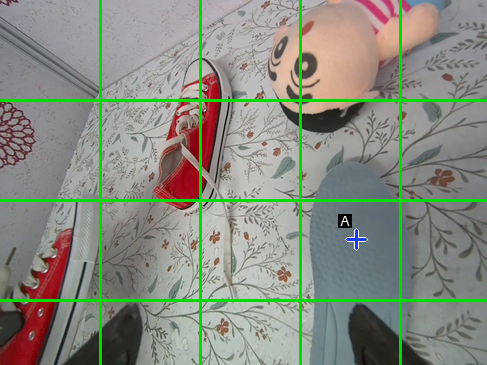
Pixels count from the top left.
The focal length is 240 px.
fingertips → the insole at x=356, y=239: 157 mm.
